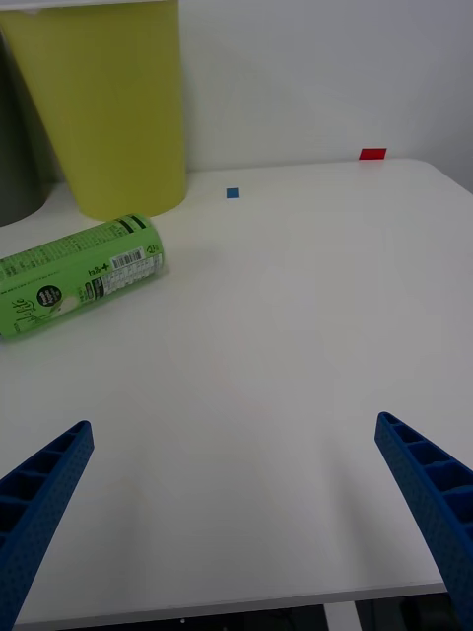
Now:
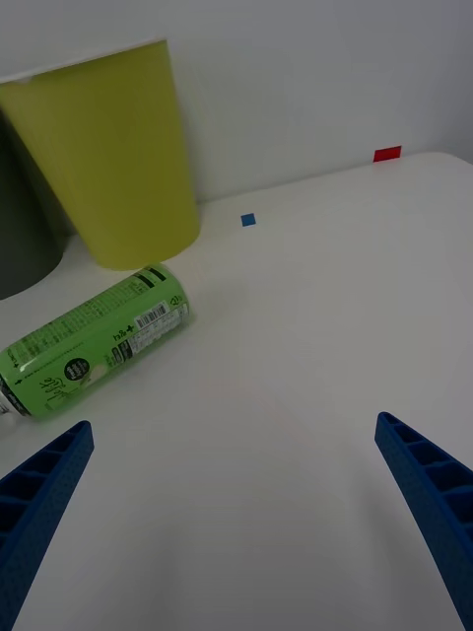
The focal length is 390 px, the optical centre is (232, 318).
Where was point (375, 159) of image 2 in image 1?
[361, 157]
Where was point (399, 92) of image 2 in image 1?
[391, 96]
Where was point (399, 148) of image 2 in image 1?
[384, 150]
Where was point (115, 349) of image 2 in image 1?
[88, 284]
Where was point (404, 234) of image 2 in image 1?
[373, 225]
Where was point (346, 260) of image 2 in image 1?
[316, 240]
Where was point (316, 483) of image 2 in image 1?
[255, 417]
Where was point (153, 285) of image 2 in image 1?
[132, 231]
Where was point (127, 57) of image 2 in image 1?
[137, 9]
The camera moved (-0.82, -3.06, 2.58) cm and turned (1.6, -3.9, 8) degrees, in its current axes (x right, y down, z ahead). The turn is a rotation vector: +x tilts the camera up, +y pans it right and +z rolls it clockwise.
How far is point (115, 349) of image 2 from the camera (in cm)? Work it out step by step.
Same point in image 1: (88, 284)
Lens distortion: small
With the camera's turn undone = (88, 284) rotated by (-1.6, 3.9, -8) degrees = (115, 314)
Disparity in y = 314 - 349 = -35 px
Pixels from centre = 314 - 318 = -4 px
Depth = (focal length * move down - pixels from centre * move ahead) / disparity = (390 * (-3.06) - (-4) * 2.58) / (-35) = (-1193.4 - (-10.32)) / (-35) = -1183.08 / (-35) = 33.8 cm
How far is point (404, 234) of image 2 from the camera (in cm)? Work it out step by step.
Same point in image 1: (373, 225)
Lens distortion: small
With the camera's turn undone = (373, 225) rotated by (-1.6, 3.9, -8) degrees = (389, 213)
Disparity in y = 213 - 234 = -21 px
Pixels from centre = 213 - 318 = -105 px
Depth = (focal length * move down - pixels from centre * move ahead) / disparity = (390 * (-3.06) - (-105) * 2.58) / (-21) = (-1193.4 - (-270.9)) / (-21) = -922.5 / (-21) = 43.9 cm
